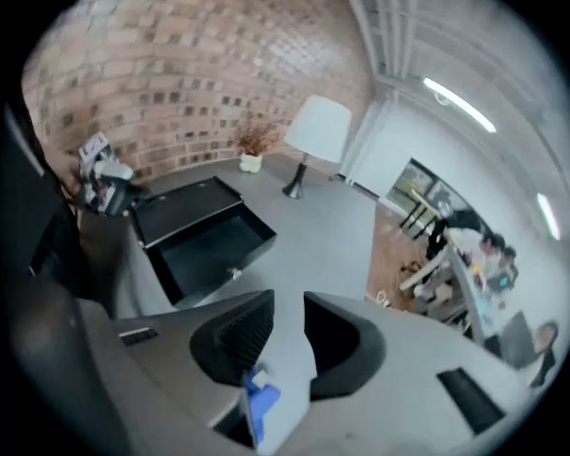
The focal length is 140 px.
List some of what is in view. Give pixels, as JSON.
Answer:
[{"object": "cloth", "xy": [260, 403]}]

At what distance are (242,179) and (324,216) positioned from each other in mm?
377

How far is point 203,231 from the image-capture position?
31.1cm

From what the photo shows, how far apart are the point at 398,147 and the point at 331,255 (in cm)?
349.2

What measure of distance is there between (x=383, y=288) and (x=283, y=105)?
188.9 centimetres

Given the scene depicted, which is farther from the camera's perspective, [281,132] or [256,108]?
[281,132]

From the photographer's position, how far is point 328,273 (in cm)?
33.3

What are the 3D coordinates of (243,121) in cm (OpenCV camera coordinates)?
(-25.3, -64.0, 68.6)

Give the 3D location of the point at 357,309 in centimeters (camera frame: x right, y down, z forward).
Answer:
(4.2, 4.8, 6.9)

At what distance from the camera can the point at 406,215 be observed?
281.6cm

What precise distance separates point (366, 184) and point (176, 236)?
381.6cm

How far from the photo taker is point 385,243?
5.868ft

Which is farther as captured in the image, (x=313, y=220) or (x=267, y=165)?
(x=267, y=165)

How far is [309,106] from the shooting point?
0.33 m

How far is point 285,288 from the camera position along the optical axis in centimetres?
28.1

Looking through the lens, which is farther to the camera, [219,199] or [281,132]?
[281,132]

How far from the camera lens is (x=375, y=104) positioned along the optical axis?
6.653ft

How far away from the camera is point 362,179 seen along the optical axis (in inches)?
121.90
